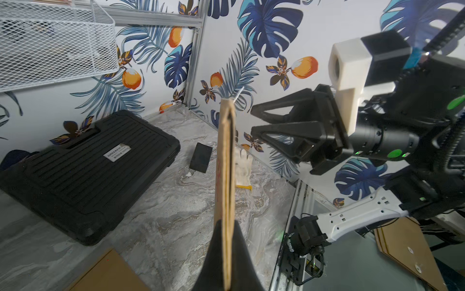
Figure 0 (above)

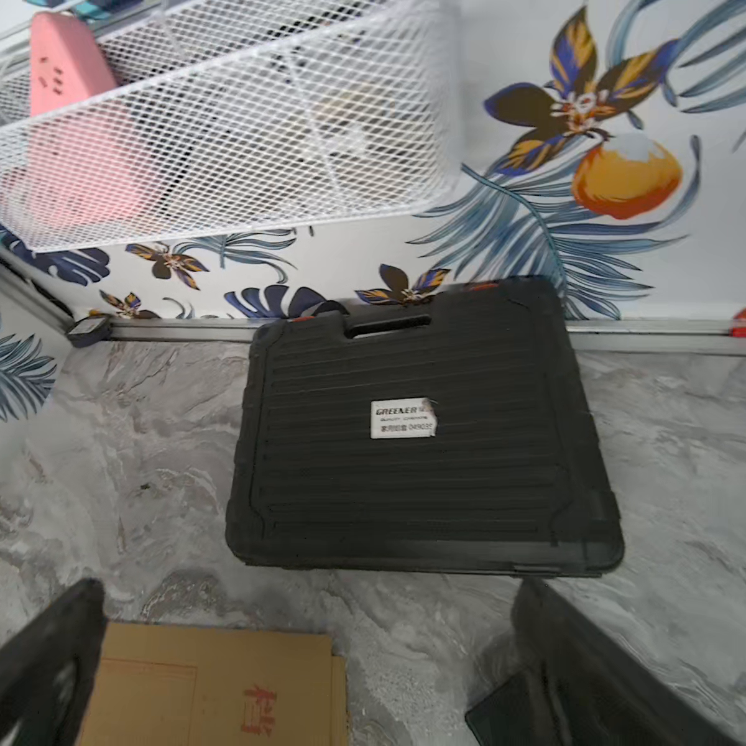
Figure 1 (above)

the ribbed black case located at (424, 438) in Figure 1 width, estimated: 0.369m.
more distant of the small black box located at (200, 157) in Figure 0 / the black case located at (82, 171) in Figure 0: The small black box.
